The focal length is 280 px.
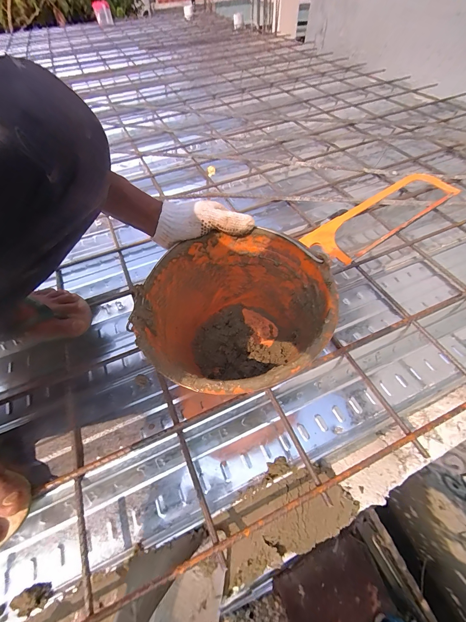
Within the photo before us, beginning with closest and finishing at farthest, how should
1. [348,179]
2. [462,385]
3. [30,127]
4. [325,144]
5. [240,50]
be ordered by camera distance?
1. [30,127]
2. [462,385]
3. [348,179]
4. [325,144]
5. [240,50]

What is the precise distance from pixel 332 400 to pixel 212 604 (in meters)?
0.32

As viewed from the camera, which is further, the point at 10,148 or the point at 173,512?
the point at 173,512

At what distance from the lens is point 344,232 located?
0.75 m

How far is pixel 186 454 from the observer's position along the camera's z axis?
400mm

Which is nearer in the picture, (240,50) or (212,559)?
(212,559)

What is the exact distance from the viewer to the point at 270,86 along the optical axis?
53.13 inches

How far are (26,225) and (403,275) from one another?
2.096ft

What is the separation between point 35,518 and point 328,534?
0.41m

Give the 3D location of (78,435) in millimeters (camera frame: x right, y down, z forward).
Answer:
(-234, 188, 423)

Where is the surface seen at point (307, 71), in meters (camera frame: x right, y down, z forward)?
(0.403, -1.302, 1.520)

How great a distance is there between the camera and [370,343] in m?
0.50

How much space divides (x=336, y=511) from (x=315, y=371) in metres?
0.20

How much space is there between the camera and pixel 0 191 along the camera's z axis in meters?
0.23

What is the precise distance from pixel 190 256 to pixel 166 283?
0.06 meters

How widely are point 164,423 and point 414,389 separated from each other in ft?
1.43

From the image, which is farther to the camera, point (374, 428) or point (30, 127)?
point (374, 428)

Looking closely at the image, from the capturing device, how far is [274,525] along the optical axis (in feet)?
1.27

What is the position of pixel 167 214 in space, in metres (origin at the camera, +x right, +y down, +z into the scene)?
(-0.092, -0.136, 0.396)

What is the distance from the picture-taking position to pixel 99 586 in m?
0.34

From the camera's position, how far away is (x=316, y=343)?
1.040 feet

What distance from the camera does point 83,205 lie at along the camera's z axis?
27.8 centimetres

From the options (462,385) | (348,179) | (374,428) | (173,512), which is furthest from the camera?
(348,179)
